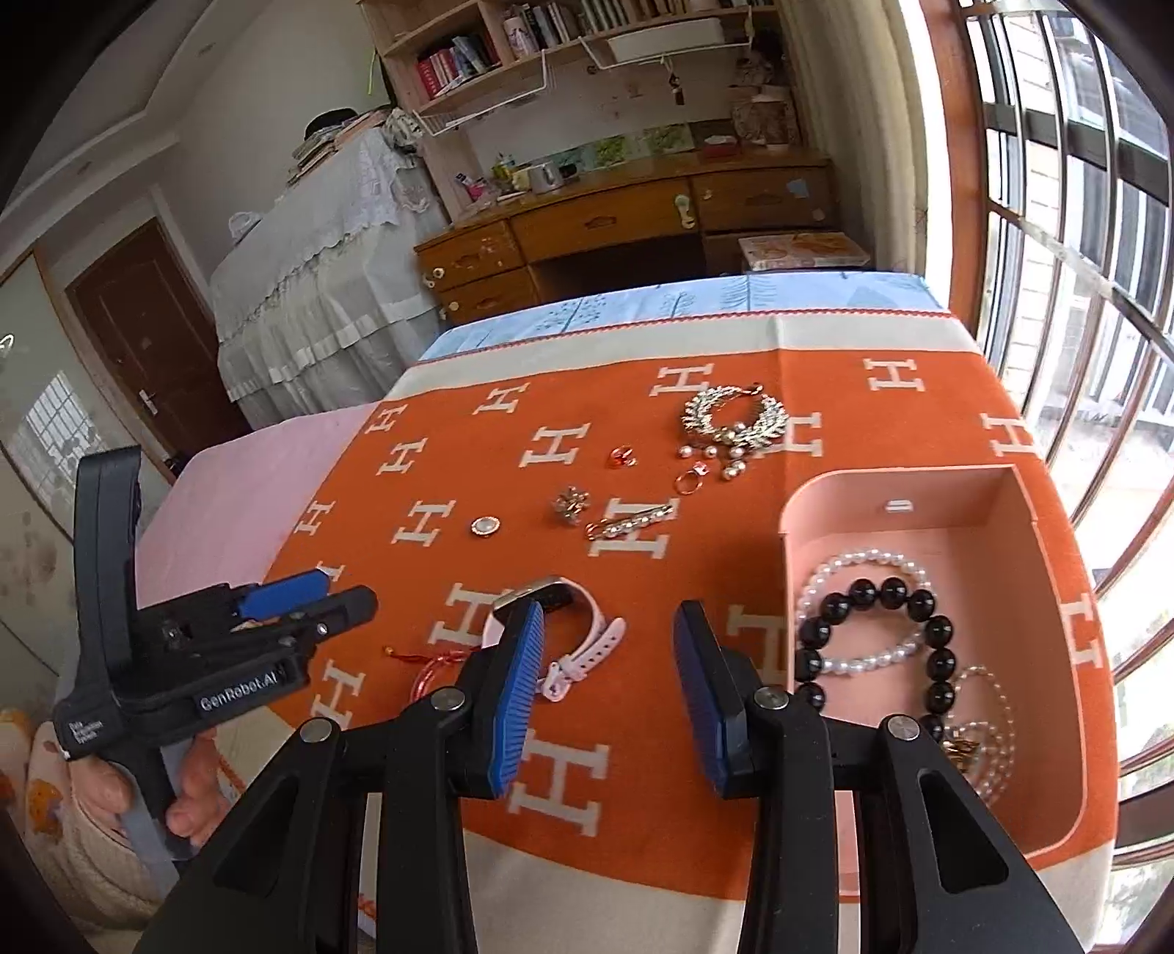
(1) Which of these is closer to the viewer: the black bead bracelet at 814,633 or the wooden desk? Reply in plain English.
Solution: The black bead bracelet is nearer.
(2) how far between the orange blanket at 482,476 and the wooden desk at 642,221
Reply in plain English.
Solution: Approximately 37.2 in.
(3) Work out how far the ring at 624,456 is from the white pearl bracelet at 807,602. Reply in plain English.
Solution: Close to 6.2 in.
